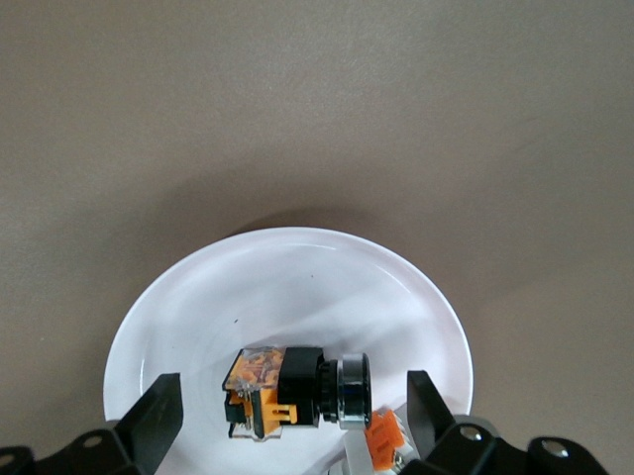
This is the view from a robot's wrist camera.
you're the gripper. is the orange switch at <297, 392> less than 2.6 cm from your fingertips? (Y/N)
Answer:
Y
